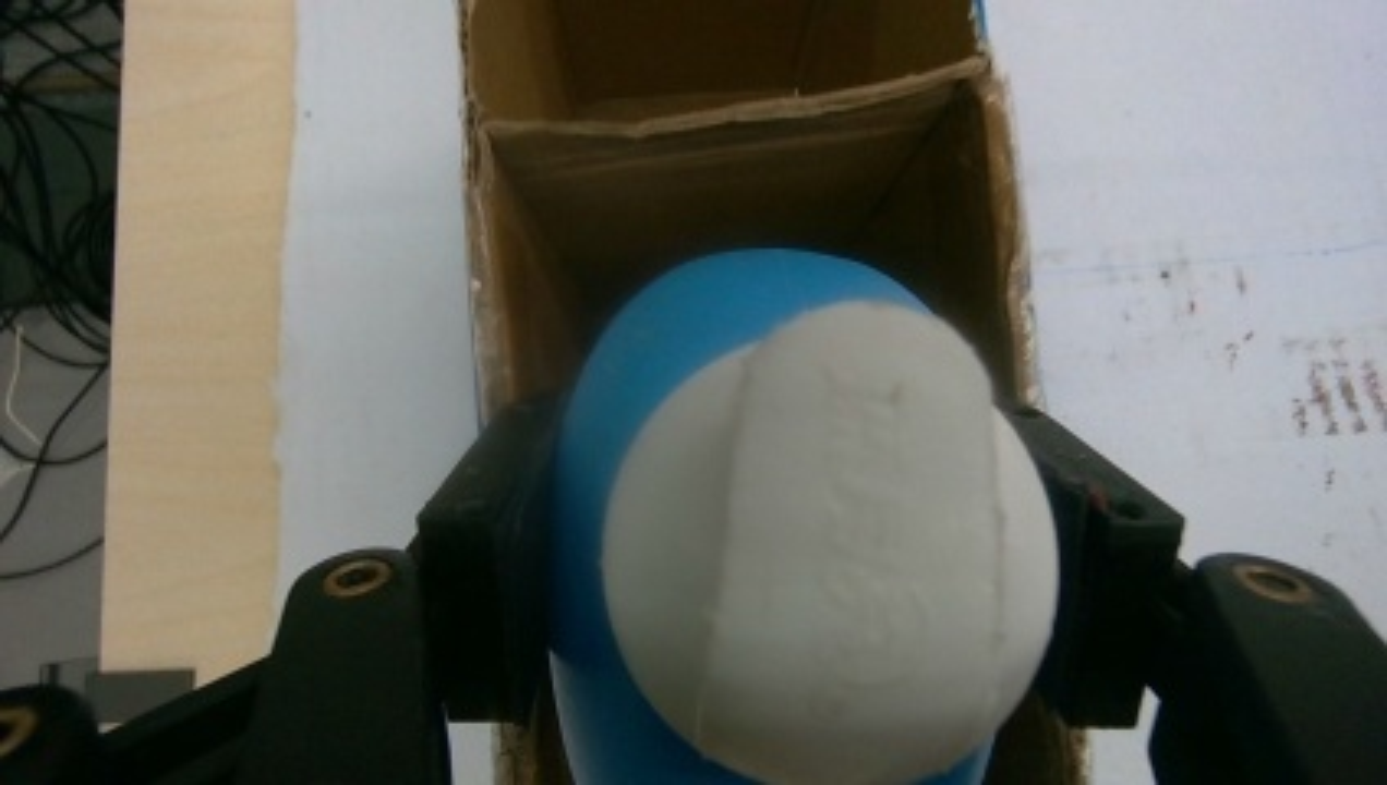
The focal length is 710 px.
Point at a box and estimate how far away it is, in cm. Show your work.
Position in the image: (695, 125)
Endpoints: (467, 206), (1013, 189)
Size in pixels = √((1013 − 467)² + (206 − 189)²) = 546 px
Physical size ≈ 9.9 cm
Depth = focal length × physical size / size in pixels = 710 × 9.9 / 546 = 12.9 cm
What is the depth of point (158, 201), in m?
0.322
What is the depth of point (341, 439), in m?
0.295
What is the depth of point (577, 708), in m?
0.081
